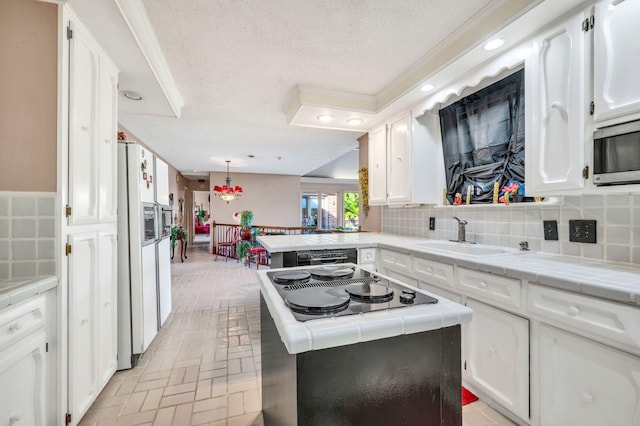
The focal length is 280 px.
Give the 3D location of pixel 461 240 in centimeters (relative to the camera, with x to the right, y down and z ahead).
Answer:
(127, 25, 254)

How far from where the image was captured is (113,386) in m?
2.03

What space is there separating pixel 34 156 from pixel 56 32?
64 centimetres

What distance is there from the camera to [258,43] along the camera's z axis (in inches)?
83.0

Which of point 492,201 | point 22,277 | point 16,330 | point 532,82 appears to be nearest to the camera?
point 16,330

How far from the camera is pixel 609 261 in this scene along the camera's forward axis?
158 cm

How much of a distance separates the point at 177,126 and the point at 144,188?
6.70 feet

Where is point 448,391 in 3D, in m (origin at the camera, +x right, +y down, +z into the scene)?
(0.40, 0.56, 0.90)

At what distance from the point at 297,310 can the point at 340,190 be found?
1002 cm

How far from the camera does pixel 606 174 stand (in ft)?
4.58

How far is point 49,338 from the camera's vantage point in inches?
55.0

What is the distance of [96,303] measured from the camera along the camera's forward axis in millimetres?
1762

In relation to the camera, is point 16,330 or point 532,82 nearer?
point 16,330

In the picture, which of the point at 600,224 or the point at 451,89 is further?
the point at 451,89

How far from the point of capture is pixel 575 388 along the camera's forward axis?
1264 mm

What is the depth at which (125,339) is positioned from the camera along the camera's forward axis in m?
2.22

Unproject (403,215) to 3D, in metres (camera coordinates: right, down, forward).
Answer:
(1.02, 0.03, 3.47)

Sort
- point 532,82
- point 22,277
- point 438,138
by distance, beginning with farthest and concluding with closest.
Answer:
1. point 438,138
2. point 532,82
3. point 22,277

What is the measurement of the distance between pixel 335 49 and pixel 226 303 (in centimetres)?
328

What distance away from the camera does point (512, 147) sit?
2182 millimetres

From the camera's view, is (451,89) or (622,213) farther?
(451,89)

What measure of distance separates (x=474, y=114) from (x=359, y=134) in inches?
80.4

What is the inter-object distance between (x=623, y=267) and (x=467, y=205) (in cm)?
115
